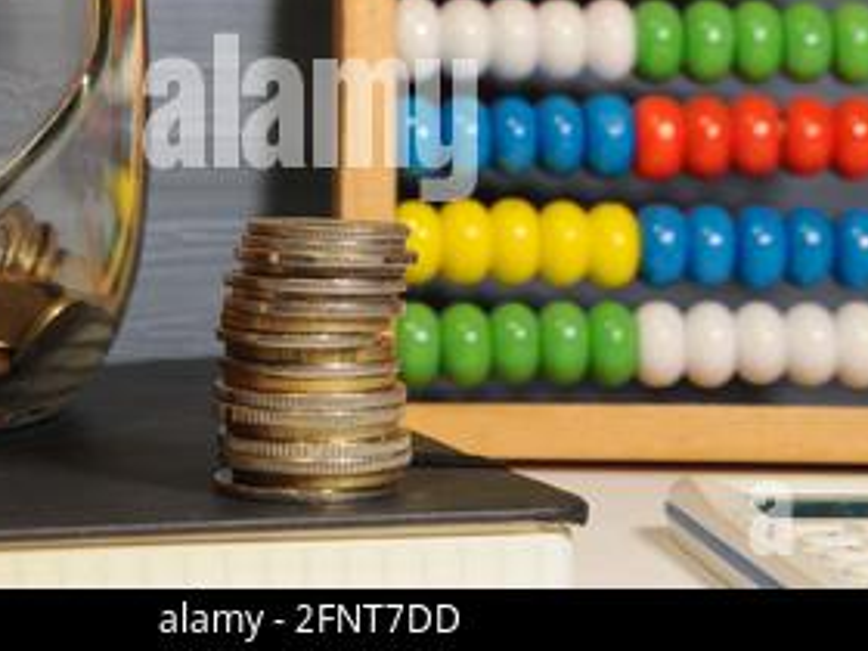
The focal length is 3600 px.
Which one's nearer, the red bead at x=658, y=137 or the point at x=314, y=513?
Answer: point at x=314, y=513
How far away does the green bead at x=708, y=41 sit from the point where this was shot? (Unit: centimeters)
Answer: 64.6
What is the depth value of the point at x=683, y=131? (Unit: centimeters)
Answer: 64.6
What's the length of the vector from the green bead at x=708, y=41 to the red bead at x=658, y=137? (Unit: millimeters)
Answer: 20
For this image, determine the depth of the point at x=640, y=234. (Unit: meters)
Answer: 0.648
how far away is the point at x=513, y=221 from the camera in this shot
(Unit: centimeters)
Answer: 64.2
